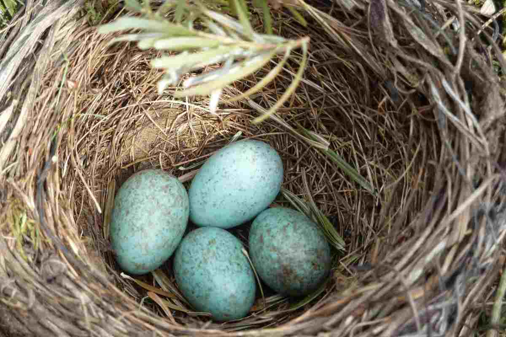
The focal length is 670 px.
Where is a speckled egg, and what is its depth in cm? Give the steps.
Pixel: (147, 220)
Edges: (132, 273), (162, 170)
Apparent span = sqrt((162 - 132)^2 + (273 - 170)^2) = 107 px
Real span ≈ 2.9 cm
Depth = focal length * real span / apparent span = 670 * 2.9 / 107 = 18.2 cm
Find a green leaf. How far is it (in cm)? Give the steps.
Pixel: (227, 78)
Edges: (176, 96), (274, 53)
Apparent span = sqrt((274 - 176)^2 + (96 - 53)^2) = 107 px
Real span ≈ 2.2 cm
Depth = focal length * real span / apparent span = 670 * 2.2 / 107 = 13.8 cm
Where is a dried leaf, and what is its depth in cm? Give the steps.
Pixel: (109, 207)
Edges: (105, 239), (113, 179)
Apparent span = sqrt((113 - 105)^2 + (239 - 179)^2) = 61 px
Real span ≈ 1.7 cm
Depth = focal length * real span / apparent span = 670 * 1.7 / 61 = 18.7 cm
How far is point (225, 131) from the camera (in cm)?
20.8
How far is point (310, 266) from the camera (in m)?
0.178
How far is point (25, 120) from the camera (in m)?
0.167
